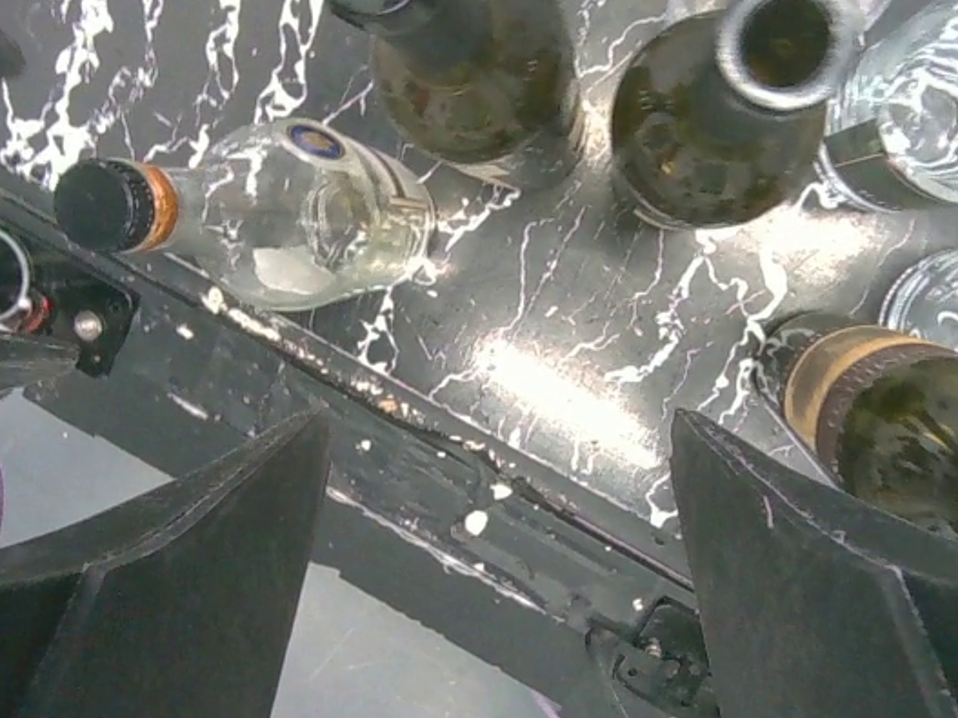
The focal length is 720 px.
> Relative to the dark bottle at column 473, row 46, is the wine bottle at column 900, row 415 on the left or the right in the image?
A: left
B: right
B
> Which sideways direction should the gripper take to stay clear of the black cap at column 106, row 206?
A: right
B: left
A
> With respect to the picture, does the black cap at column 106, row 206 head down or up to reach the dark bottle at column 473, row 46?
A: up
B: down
A
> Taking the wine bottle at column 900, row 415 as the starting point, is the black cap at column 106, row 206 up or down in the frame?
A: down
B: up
B
